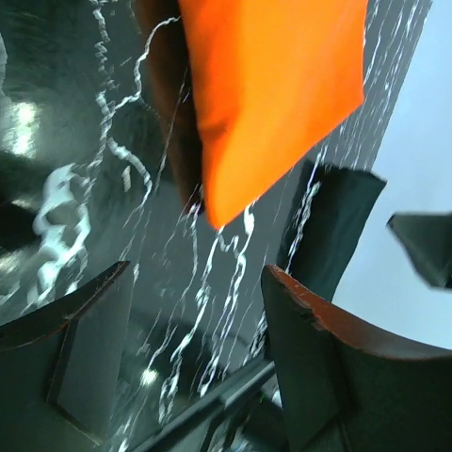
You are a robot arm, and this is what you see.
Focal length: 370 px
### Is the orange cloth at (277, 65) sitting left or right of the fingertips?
Right

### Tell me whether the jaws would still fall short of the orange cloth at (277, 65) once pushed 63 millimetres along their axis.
Yes

